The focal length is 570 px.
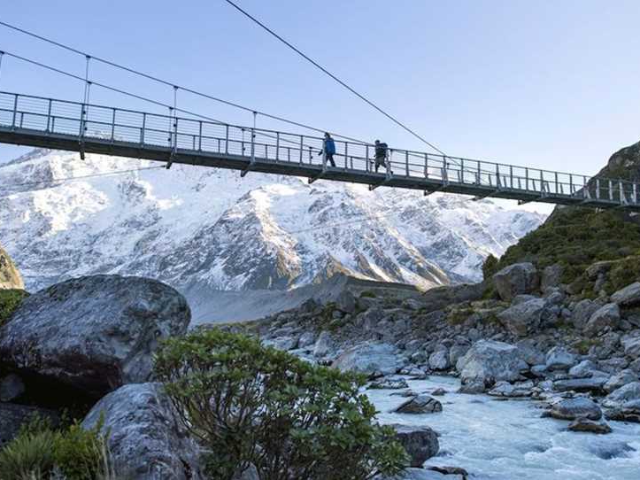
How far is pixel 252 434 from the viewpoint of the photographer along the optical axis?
442 centimetres

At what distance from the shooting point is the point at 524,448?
10323mm

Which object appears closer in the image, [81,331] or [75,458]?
[75,458]

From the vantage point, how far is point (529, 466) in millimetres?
9374

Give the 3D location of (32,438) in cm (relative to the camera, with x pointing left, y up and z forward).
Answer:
(212, -146, 419)

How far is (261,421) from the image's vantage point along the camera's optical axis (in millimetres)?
4471

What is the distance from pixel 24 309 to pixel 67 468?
3008 mm

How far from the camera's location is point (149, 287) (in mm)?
6187

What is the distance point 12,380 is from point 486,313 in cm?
2306

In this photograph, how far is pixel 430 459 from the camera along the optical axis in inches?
362

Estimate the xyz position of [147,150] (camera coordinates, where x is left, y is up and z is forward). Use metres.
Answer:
(5.56, 2.86, 18.37)

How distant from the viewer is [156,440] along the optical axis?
4.09 m

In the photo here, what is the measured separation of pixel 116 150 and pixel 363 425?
16.3m

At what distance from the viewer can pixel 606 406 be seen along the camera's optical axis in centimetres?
1270

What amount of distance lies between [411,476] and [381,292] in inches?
1934

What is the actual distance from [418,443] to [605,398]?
692 centimetres

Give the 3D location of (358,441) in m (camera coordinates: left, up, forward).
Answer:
(-0.28, -1.45, 4.14)

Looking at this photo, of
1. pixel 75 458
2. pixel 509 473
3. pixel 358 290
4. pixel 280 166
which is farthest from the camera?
pixel 358 290

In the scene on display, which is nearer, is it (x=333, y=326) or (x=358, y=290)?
(x=333, y=326)

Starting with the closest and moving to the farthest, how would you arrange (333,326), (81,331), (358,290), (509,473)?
(81,331) → (509,473) → (333,326) → (358,290)

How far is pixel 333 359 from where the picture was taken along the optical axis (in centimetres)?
2707

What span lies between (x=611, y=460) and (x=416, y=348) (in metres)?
16.2

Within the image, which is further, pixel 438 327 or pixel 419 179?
pixel 438 327
